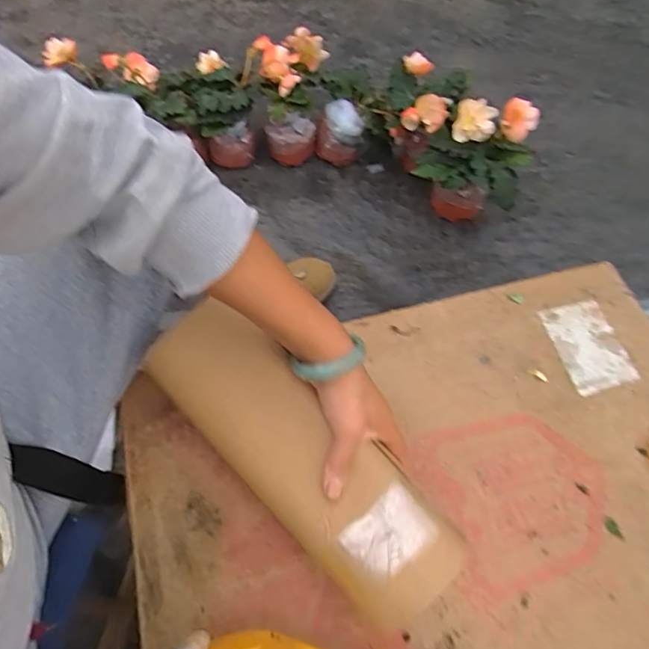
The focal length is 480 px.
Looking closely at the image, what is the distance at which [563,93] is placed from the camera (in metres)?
1.115

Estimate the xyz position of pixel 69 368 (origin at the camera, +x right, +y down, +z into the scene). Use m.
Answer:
(-0.204, 0.035, 0.379)

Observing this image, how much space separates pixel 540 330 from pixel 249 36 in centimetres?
104.9

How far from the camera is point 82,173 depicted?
24.4cm

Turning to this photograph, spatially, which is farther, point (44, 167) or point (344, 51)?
point (344, 51)

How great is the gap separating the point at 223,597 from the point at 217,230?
323 millimetres

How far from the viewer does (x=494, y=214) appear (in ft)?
3.086

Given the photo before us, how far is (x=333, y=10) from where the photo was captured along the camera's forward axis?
4.086ft

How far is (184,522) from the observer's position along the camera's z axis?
0.449 m

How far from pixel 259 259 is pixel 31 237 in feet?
0.431

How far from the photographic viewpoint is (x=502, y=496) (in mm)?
461

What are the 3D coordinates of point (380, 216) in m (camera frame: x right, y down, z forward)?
(0.109, -0.214, 0.940)

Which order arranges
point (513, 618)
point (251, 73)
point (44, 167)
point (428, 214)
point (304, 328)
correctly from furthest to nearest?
point (428, 214) → point (251, 73) → point (513, 618) → point (304, 328) → point (44, 167)

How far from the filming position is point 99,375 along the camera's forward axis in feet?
1.322

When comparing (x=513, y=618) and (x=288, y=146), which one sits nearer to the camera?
(x=513, y=618)

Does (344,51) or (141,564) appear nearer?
(141,564)

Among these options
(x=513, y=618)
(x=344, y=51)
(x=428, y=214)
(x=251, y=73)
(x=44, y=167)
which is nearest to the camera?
(x=44, y=167)

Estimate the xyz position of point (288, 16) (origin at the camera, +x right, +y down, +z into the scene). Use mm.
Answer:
(-95, -805, 1230)

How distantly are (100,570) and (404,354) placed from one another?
1.588ft

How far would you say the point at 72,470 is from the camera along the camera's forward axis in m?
0.407

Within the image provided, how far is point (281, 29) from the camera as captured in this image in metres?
1.210

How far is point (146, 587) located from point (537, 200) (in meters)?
0.919

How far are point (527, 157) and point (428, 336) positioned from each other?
469 mm
